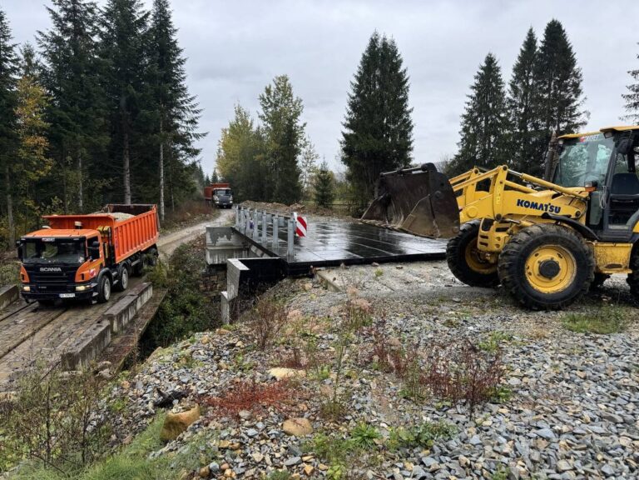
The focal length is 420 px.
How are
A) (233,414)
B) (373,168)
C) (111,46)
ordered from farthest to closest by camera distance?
(373,168) > (111,46) > (233,414)

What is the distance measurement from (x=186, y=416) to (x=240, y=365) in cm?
141

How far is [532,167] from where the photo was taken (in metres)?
29.0

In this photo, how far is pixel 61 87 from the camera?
21.6m

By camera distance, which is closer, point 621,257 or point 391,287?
point 621,257

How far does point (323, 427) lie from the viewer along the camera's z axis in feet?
11.4

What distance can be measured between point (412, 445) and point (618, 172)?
574cm

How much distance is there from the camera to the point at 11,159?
17.8 metres

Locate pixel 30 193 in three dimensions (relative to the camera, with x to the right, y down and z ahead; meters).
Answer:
(-14.75, -2.36, 21.25)

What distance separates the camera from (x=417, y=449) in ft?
10.3

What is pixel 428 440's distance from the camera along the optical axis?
3.21m

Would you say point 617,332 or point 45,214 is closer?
point 617,332

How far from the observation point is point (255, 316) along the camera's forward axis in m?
6.95

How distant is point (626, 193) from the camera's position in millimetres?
6508

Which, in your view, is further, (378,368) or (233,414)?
(378,368)

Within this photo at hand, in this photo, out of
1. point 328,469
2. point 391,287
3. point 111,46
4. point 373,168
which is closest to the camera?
point 328,469

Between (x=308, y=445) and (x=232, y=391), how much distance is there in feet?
4.08

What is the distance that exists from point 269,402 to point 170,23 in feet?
104

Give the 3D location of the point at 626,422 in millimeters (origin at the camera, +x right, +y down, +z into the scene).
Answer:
(2481, 1467, 3361)

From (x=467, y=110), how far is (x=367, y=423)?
110 ft

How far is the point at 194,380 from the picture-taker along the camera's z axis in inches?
186

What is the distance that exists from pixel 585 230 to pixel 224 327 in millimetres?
5853

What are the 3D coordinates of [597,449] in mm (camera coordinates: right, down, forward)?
(2019, 1518, 3021)
